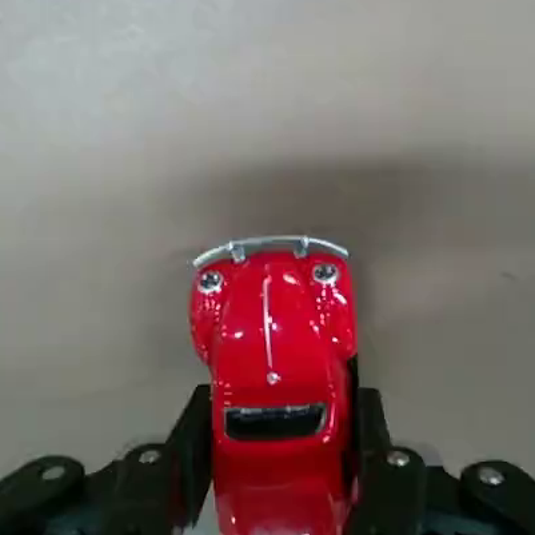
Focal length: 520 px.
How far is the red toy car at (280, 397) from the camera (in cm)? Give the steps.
True size ≈ 3.5 cm
Edges: (212, 402), (351, 393)
Size in the image = √((351 - 212)² + (402 - 393)²) = 139 px
Depth = focal length · true size / size in the image = 520 · 3.5 / 139 = 13.1 cm
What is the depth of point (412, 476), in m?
0.100
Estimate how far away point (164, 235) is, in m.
0.174
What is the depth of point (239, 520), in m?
0.129
